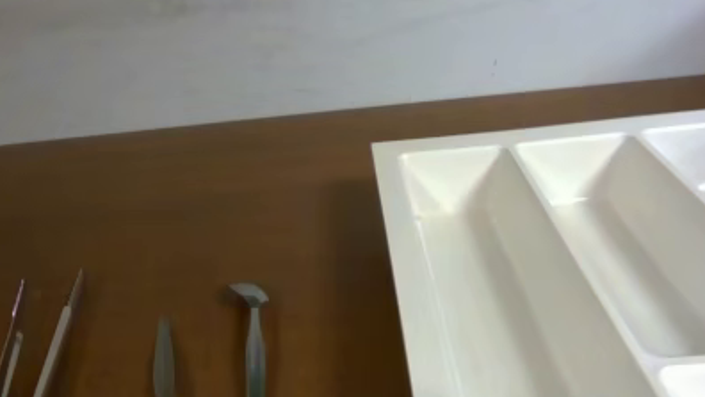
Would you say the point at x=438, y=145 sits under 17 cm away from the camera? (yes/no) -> No.
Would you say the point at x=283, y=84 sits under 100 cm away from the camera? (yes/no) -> Yes.
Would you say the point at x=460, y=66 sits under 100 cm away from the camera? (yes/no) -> Yes.
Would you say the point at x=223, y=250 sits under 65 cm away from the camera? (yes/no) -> Yes.
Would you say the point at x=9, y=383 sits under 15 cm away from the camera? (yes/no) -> No.
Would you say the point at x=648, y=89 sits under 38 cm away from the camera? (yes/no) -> No.
